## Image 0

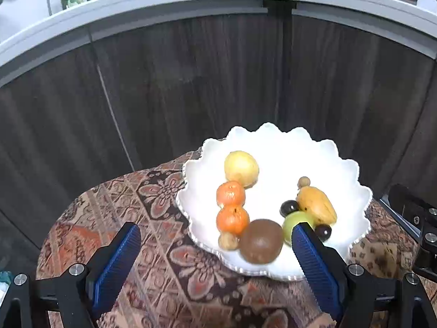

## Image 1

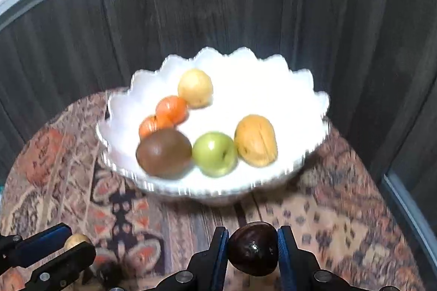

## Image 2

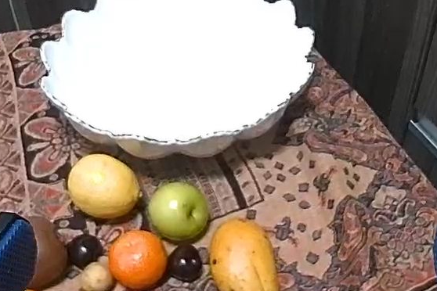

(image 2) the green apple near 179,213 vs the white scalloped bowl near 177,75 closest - The green apple.
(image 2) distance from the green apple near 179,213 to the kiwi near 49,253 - 10.8 centimeters.
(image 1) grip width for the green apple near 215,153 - 4.8 centimeters.
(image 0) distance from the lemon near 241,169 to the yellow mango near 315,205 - 13.0 centimeters.
